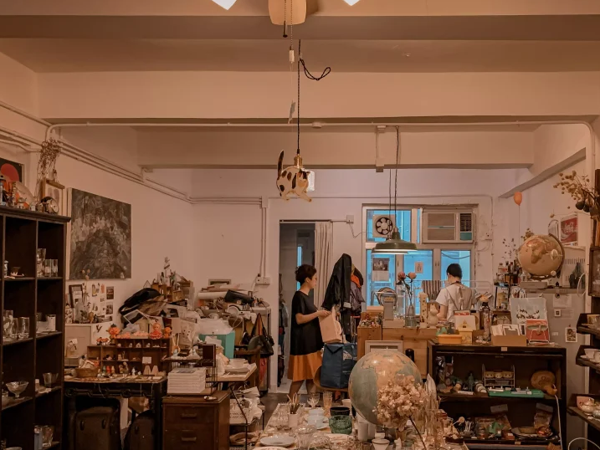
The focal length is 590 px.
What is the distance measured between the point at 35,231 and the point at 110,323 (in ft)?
6.49

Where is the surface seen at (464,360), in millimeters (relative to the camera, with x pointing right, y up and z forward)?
(1476, -1216, 5157)

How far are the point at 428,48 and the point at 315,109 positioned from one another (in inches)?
42.0

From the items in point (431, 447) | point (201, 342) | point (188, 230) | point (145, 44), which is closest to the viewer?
point (431, 447)

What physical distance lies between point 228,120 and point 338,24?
2.19 meters

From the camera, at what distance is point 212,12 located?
9.72 feet

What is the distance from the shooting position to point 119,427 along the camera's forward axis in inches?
196

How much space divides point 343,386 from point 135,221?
131 inches

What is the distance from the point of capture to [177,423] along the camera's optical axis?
4.73 m

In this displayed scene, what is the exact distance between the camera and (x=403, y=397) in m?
2.68

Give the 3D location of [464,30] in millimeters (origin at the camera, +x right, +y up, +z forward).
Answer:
(867, 1018, 3106)

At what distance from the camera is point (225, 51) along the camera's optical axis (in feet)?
14.8

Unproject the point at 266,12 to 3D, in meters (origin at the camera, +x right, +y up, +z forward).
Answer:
(-0.16, 1.03, 2.94)

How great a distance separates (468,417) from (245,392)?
2.11 m

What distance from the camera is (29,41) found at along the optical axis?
4403mm

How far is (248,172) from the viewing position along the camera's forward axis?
945cm

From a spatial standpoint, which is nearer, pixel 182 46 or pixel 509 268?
pixel 182 46

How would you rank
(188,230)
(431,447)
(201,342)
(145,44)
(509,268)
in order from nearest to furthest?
(431,447) < (145,44) < (201,342) < (509,268) < (188,230)

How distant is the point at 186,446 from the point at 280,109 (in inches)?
112

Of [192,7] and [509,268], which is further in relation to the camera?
[509,268]

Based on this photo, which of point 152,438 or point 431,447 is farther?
point 152,438

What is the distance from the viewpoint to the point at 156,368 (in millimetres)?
5212

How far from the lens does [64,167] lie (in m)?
5.55
